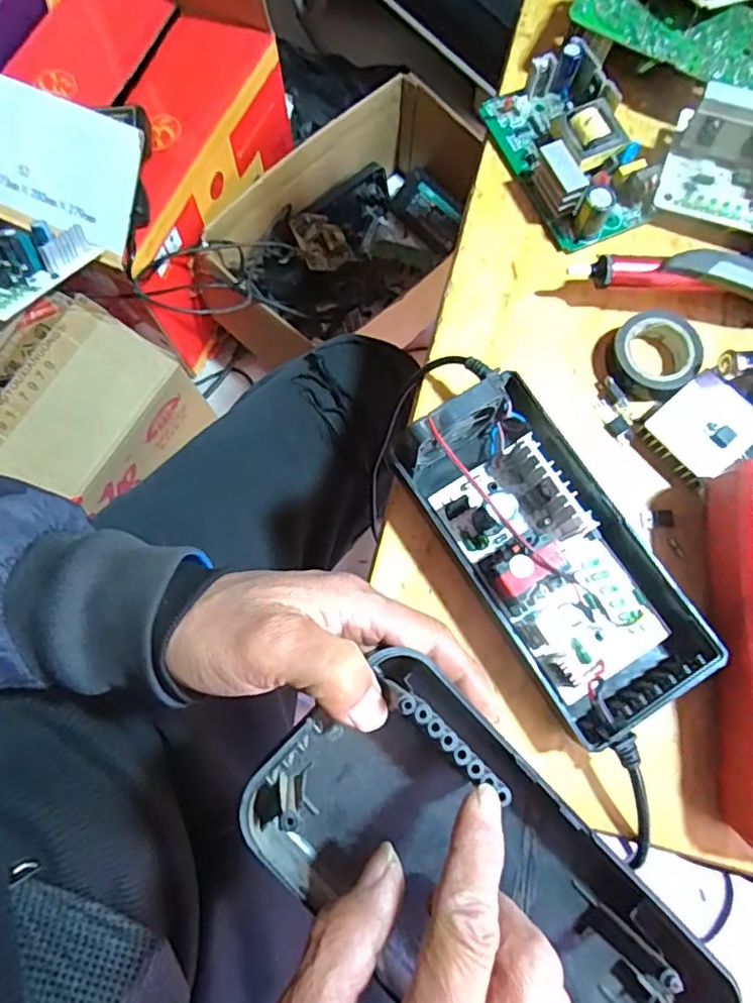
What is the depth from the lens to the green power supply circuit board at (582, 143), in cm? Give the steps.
Opposite edges: (533, 59), (630, 229)
Actual span across the view ~ 12.4 cm
Span in the image = sqrt((630 - 533)**2 + (229 - 59)**2) = 196 px
Focal length ~ 600 px
Distance = focal length * actual span / span in the image = 600 * 12.4 / 196 = 38.0 cm
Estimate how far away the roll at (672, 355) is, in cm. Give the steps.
Opposite edges: (605, 356), (703, 356)
Actual span across the view ~ 5.7 cm
Span in the image = 703 - 605 = 98 px
Distance = focal length * actual span / span in the image = 600 * 5.7 / 98 = 34.9 cm
